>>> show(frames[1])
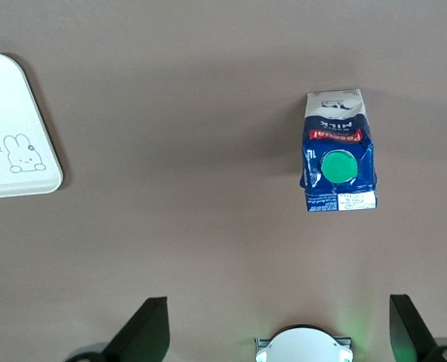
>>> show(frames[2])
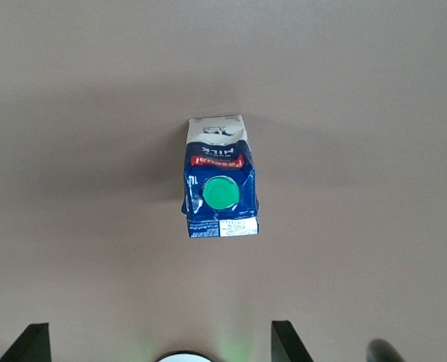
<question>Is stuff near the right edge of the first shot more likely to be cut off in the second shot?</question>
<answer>No</answer>
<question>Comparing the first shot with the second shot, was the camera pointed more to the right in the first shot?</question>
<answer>No</answer>
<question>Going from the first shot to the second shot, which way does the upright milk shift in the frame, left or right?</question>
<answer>Left</answer>
